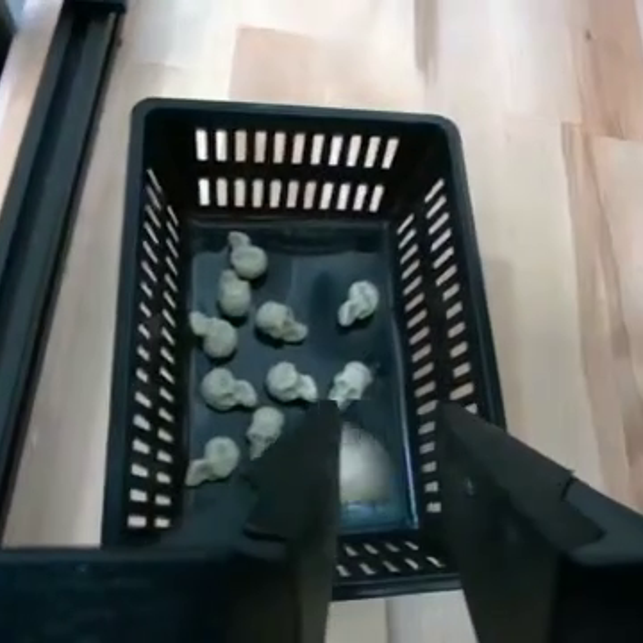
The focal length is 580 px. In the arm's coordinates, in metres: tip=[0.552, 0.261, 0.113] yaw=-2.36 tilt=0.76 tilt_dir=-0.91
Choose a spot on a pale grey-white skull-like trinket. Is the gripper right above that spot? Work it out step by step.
Pale grey-white skull-like trinket: pixel (363, 468)
Spot straight below the gripper: (332, 497)
Error right in the picture ≈ 0.011 m
Error up in the picture ≈ 0.010 m
Picture right, in the arm's axes = (cos(yaw), sin(yaw)) = (cos(-2.36), sin(-2.36)) = (-0.710, -0.704)
Picture up, in the arm's axes = (-sin(yaw), cos(yaw)) = (0.704, -0.710)
Move = error right × picture right + error up × picture up = 0.011 × (-0.710, -0.704) + 0.010 × (0.704, -0.710) = (-0.001, -0.015) m
Target = tip + move = (0.552, 0.261) + (-0.001, -0.015) = (0.551, 0.246) m
Distance to move = √((-0.001)² + (-0.015)²) = 0.015 m
Lined up (within 0.02 m)? 0.015 < 0.02, so yes
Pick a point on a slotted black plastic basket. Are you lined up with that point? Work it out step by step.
Slotted black plastic basket: pixel (163, 284)
Spot straight below the gripper: (332, 497)
Error right in the picture ≈ -0.062 m
Error up in the picture ≈ 0.066 m
Picture right, in the arm's axes = (cos(yaw), sin(yaw)) = (cos(-2.36), sin(-2.36)) = (-0.710, -0.704)
Picture up, in the arm's axes = (-sin(yaw), cos(yaw)) = (0.704, -0.710)
Move = error right × picture right + error up × picture up = -0.062 × (-0.710, -0.704) + 0.066 × (0.704, -0.710) = (0.090, -0.003) m
Target = tip + move = (0.552, 0.261) + (0.090, -0.003) = (0.642, 0.258) m
Distance to move = √(0.090² + (-0.003)²) = 0.090 m
Lined up (within 0.02 m)? 0.090 ≥ 0.02, so no
